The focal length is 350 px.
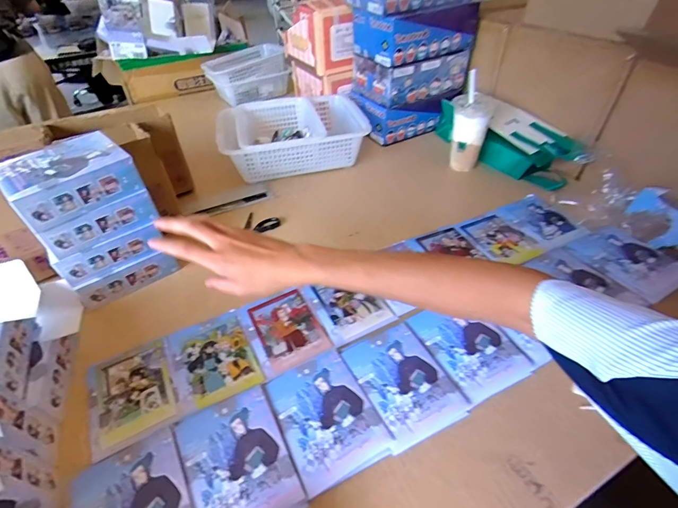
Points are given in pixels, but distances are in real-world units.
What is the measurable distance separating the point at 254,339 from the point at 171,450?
6.73 inches

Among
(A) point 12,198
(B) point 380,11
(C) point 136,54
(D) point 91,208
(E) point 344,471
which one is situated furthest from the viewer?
(C) point 136,54

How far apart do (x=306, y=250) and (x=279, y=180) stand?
0.451 m

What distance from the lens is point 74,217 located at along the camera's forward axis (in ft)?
1.613

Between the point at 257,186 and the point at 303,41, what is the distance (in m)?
0.411

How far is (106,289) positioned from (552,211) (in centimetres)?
81.0

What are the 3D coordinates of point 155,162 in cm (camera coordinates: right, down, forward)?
(-33.5, -16.7, 64.5)

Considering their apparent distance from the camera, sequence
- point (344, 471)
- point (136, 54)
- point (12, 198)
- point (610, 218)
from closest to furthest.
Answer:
point (344, 471), point (12, 198), point (610, 218), point (136, 54)

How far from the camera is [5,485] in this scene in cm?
32.7

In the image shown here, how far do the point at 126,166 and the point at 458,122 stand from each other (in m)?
0.630

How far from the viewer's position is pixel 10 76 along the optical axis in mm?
1425

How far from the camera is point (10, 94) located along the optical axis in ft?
4.793

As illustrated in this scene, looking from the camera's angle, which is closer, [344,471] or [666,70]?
[344,471]

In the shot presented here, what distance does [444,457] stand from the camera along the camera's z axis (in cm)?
40.4

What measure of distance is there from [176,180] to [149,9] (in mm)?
639

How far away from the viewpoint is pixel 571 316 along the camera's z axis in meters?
0.303

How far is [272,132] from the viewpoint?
94.6cm

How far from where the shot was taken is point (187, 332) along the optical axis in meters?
0.545

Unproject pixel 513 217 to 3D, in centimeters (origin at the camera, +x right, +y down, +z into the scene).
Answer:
(34.4, -7.3, 69.5)

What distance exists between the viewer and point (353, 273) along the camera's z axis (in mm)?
393

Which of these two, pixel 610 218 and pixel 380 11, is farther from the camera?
pixel 380 11

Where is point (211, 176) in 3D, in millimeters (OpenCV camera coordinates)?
(-491, -301, 1367)

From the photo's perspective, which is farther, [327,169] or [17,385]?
[327,169]
